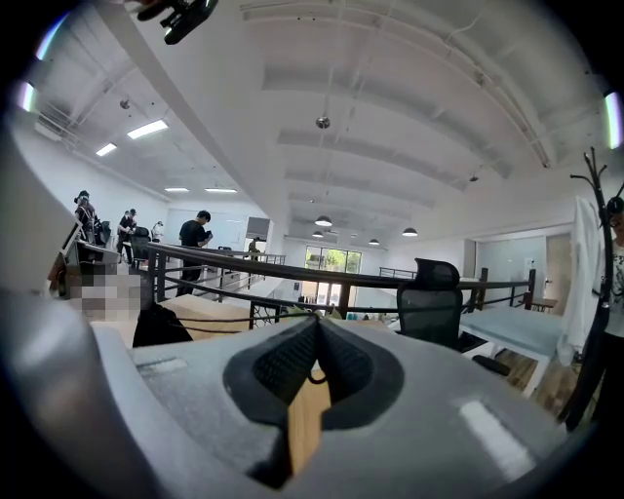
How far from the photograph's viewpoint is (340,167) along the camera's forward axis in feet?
12.246

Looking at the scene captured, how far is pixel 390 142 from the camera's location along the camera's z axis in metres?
2.651

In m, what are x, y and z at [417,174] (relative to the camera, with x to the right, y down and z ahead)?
(2.755, -1.896, 3.328)

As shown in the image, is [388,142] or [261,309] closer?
[261,309]

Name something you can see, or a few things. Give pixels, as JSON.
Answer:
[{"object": "bag", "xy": [161, 326]}]

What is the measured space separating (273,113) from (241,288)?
12.006ft

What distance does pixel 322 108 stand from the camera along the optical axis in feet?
6.870

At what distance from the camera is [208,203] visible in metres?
4.645

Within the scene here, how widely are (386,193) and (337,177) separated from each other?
1.654 meters

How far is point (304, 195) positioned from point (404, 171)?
10.900ft

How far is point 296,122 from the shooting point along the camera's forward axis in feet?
8.139

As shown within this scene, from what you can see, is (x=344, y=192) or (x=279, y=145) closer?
(x=279, y=145)

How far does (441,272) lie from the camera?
2.246 ft

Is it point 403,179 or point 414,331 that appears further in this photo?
point 403,179

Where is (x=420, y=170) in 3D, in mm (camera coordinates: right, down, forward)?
(2719, -1946, 3133)

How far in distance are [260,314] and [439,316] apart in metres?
0.900

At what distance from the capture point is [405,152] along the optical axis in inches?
110.60

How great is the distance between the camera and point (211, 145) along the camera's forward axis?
1267 millimetres
